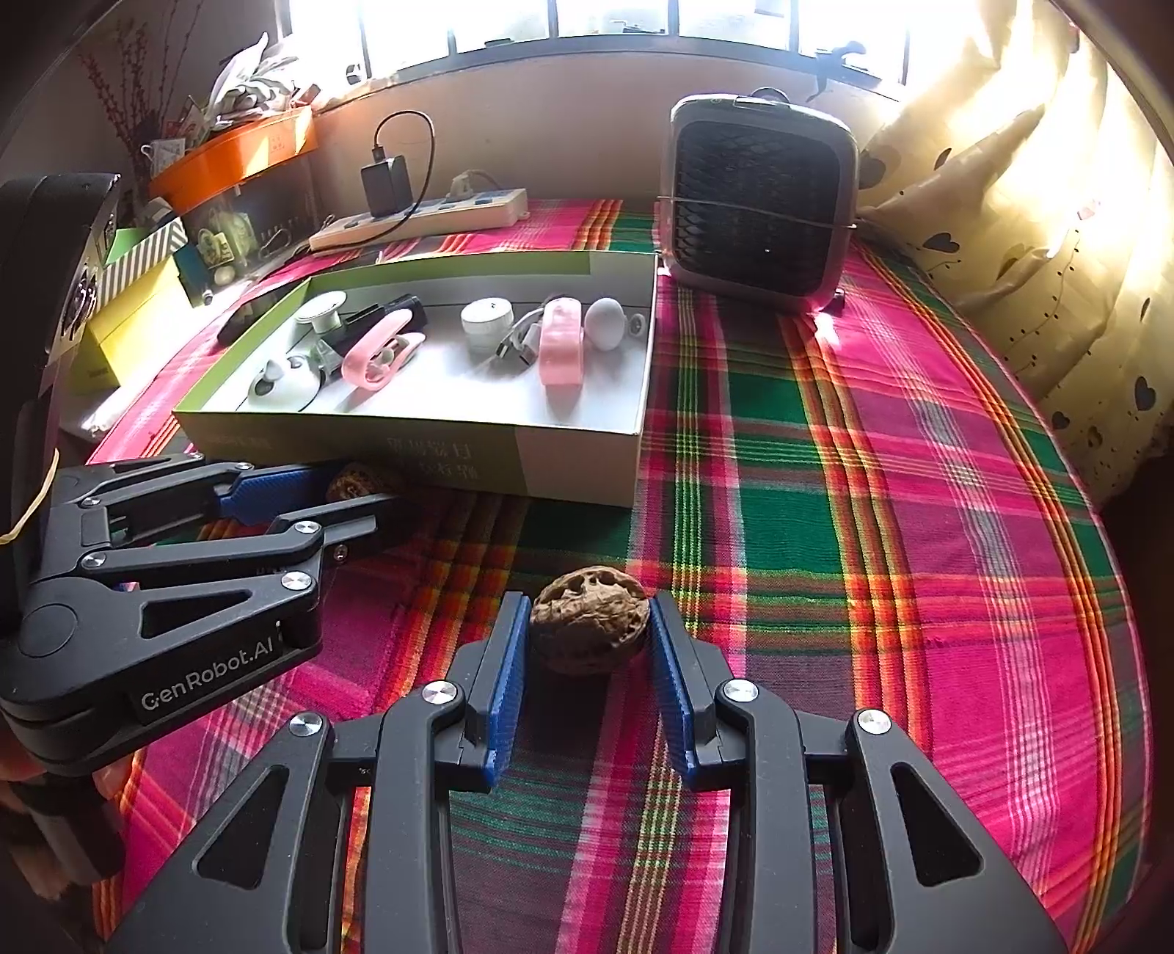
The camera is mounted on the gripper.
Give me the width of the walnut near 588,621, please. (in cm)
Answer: Around 2.9 cm across.
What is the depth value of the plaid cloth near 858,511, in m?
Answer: Close to 0.151 m.
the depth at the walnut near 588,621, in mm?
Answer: Maybe 104 mm.
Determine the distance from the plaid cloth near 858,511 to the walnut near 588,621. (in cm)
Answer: Around 11.7 cm.
